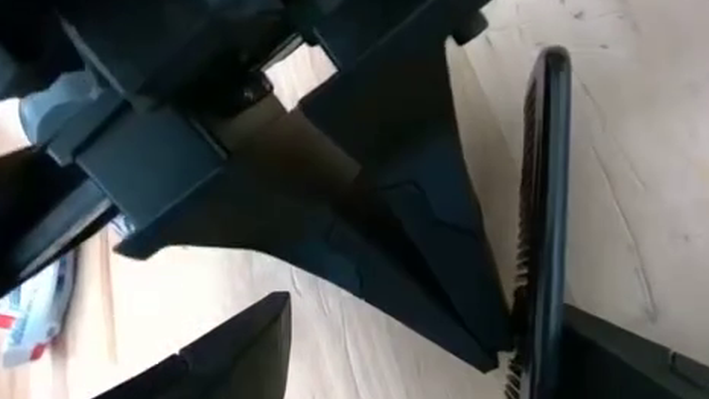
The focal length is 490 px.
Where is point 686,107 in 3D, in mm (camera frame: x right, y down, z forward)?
(60, -16, 89)

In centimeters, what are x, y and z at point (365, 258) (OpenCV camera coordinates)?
(0.2, 1.1, 9.5)

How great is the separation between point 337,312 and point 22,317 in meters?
0.18

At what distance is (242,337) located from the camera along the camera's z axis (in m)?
0.08

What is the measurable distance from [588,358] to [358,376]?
6.4cm

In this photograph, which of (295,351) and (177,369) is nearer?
(177,369)

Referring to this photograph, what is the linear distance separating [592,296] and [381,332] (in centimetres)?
5.1

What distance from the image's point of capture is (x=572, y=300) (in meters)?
0.10

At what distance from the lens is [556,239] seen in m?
0.08

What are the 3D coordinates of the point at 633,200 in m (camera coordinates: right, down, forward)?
(0.052, 0.000, 0.092)

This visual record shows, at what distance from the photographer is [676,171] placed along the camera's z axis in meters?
0.09

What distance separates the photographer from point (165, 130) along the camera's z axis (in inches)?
3.21

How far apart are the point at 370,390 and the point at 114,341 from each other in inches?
5.26

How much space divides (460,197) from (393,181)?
1.2 cm

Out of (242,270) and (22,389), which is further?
(22,389)

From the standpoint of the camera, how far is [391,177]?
88mm

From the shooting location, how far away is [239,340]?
0.256 ft

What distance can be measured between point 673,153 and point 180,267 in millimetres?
157

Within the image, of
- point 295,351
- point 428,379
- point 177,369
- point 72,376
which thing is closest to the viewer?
point 177,369

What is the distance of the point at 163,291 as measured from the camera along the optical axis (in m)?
0.19

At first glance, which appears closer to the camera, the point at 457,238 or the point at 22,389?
the point at 457,238

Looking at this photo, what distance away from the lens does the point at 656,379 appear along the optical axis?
0.06m

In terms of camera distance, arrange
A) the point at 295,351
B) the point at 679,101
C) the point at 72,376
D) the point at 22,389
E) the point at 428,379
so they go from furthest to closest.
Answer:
1. the point at 22,389
2. the point at 72,376
3. the point at 295,351
4. the point at 428,379
5. the point at 679,101
